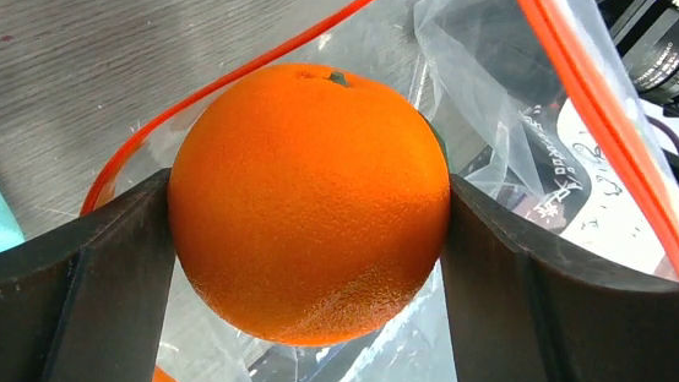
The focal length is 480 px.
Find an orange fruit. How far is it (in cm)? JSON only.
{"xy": [309, 194], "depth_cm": 10.5}
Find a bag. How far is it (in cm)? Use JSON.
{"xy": [460, 4], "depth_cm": 29.7}
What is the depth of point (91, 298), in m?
0.085
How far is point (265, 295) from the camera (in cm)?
10.7
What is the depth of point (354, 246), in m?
0.105
